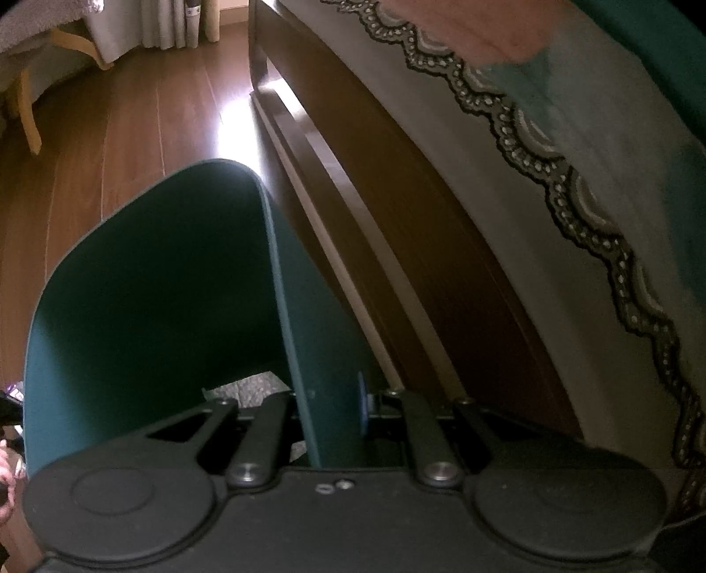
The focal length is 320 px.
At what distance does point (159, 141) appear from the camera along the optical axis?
0.545m

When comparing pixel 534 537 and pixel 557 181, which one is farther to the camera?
pixel 557 181

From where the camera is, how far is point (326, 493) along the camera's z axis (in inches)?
2.01

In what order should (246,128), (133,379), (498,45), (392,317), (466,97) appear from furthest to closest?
1. (246,128)
2. (392,317)
3. (133,379)
4. (466,97)
5. (498,45)

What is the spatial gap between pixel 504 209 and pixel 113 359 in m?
0.262

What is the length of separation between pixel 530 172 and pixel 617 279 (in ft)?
0.224

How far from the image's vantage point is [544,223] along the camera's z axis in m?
0.142

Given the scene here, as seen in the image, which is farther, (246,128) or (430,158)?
(246,128)

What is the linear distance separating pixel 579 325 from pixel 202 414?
0.598 feet

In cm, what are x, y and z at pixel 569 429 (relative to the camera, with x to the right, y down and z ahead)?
(15.4, 8.6, 16.8)

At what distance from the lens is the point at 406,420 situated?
8.1 cm

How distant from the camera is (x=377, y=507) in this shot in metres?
0.047

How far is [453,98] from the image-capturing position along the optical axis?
156mm

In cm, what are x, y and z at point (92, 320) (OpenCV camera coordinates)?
(-14.9, 1.2, 15.7)

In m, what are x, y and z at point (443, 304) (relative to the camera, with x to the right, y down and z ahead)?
(0.086, 0.002, 0.264)

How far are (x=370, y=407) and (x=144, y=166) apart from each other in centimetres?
63.9

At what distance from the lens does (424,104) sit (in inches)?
7.31

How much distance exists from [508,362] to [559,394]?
47 millimetres

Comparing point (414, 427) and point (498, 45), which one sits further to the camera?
point (498, 45)

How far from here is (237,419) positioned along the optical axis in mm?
85

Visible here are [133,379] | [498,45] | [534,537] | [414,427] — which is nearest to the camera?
[534,537]

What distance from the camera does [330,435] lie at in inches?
3.42

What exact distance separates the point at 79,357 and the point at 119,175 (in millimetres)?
521
